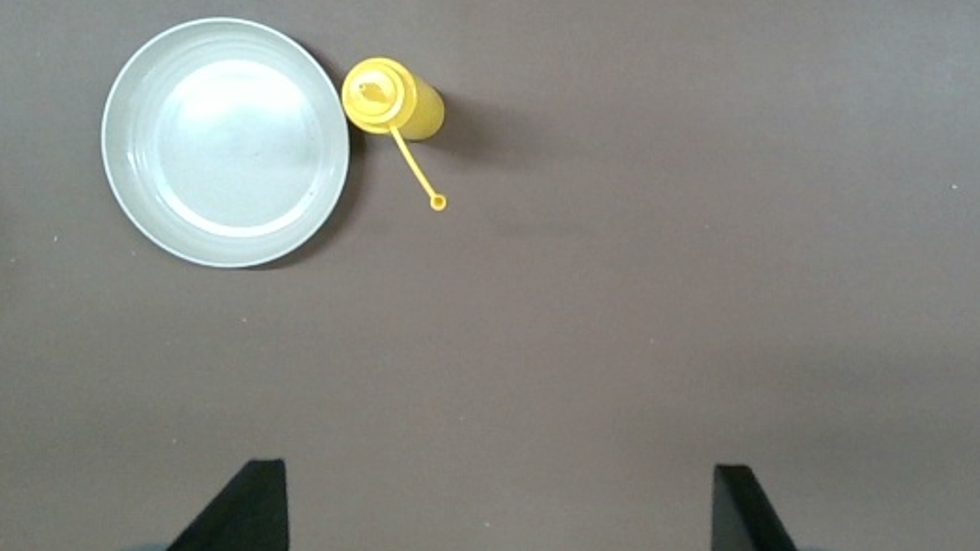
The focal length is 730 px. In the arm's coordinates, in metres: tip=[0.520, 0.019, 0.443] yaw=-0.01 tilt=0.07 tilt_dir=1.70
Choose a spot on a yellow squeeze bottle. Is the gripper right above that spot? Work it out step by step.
Yellow squeeze bottle: pixel (392, 100)
Spot straight below the gripper: (541, 263)
Error right in the picture ≈ -0.088 m
Error up in the picture ≈ 0.119 m
Picture right, in the arm's axes = (cos(yaw), sin(yaw)) = (cos(-0.01), sin(-0.01)) = (1.000, -0.010)
Picture up, in the arm's axes = (-sin(yaw), cos(yaw)) = (0.010, 1.000)
Move = error right × picture right + error up × picture up = -0.088 × (1.000, -0.010) + 0.119 × (0.010, 1.000) = (-0.087, 0.120) m
Target = tip + move = (0.520, 0.019) + (-0.087, 0.120) = (0.433, 0.139) m
Length of the move = √((-0.087)² + 0.120²) = 0.148 m
Lined up (within 0.02 m)? 0.148 ≥ 0.02, so no
